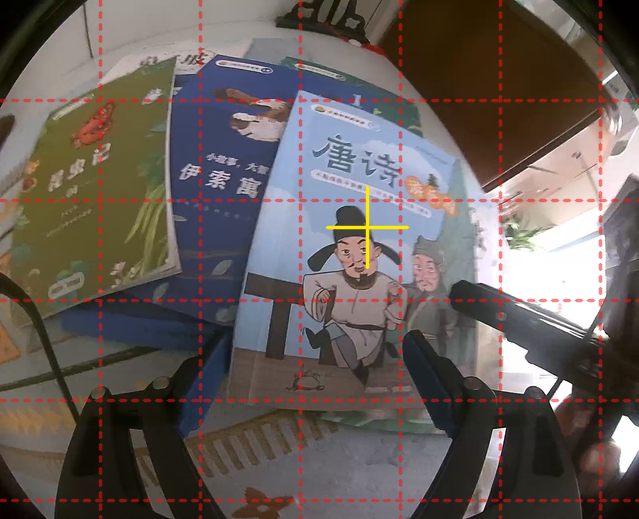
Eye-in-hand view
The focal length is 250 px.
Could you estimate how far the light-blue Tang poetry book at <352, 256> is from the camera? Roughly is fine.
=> Approx. 14 centimeters.
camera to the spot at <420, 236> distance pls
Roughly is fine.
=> Approx. 16 centimeters.
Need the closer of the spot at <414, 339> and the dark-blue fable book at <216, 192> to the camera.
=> The spot at <414, 339>.
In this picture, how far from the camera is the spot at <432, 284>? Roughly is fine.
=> Approx. 15 centimeters.
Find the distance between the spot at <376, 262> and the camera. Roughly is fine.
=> Approx. 14 centimeters.
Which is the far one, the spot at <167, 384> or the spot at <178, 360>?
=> The spot at <178, 360>.
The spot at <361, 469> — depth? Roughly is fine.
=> Approx. 12 centimeters.
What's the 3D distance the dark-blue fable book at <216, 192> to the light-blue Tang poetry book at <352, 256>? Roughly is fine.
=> Approx. 9 centimeters.
